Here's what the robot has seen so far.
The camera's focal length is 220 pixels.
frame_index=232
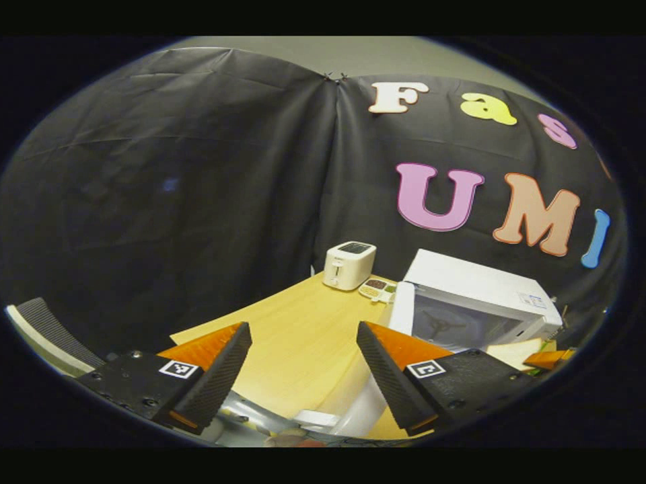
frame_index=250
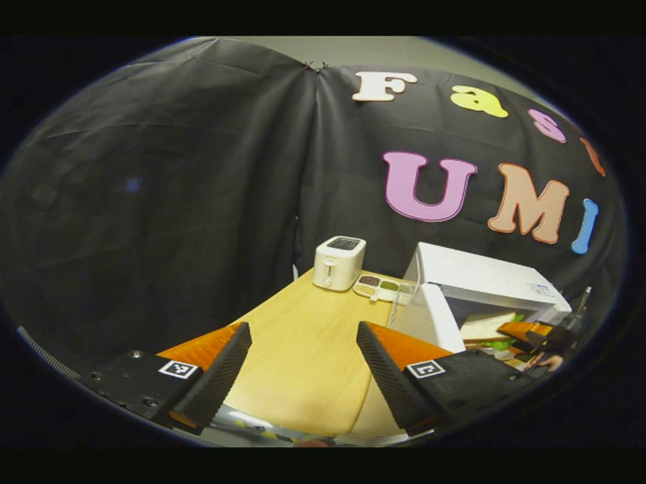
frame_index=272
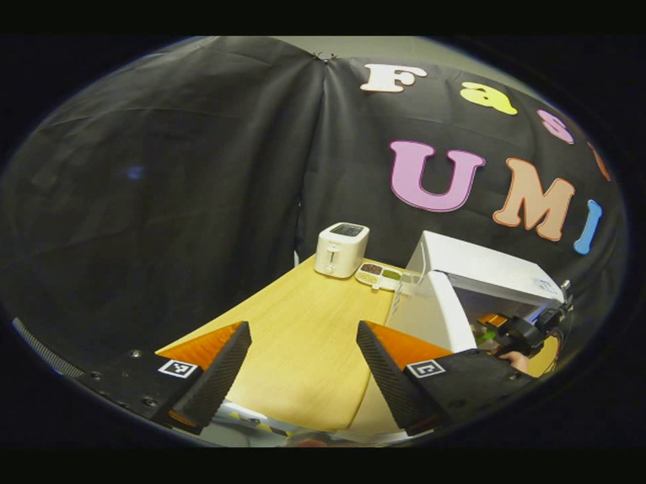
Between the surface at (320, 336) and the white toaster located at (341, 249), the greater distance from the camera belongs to the white toaster located at (341, 249).
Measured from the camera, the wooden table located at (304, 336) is 15 inches away.
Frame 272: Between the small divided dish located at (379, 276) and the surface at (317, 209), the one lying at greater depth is the surface at (317, 209).
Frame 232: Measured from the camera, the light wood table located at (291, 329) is 18 inches away.
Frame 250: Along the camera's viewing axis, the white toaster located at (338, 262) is 23 inches out.
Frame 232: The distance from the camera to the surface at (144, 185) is 16 inches.
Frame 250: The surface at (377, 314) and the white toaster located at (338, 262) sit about 8 inches from each other.
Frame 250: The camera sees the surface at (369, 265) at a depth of 31 inches.
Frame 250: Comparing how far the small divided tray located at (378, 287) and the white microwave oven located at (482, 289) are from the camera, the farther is the small divided tray.
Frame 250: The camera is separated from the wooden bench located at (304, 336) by 17 inches.
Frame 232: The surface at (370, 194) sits 32 inches from the camera.
